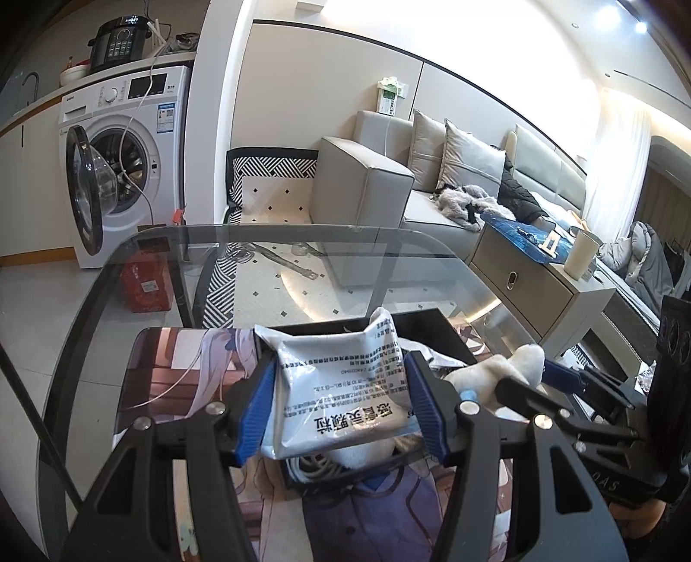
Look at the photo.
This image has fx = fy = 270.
The distance between the lens and the spot at x=448, y=359 is 21.1 cm.
The photo places the spot at x=492, y=289 at a depth of 81.1 cm.
From the lens, the spot at x=244, y=346 is about 26.1 cm away.
The distance from the camera to the spot at x=416, y=145 comes out to 127.7 cm.
The spot at x=487, y=83 is at a depth of 128.7 cm.
In this photo, of the spot at x=533, y=182 and the spot at x=496, y=256, the more distant one is the spot at x=533, y=182.
The direct distance between the spot at x=533, y=182 and the spot at x=448, y=359 works out to 232.8 cm.
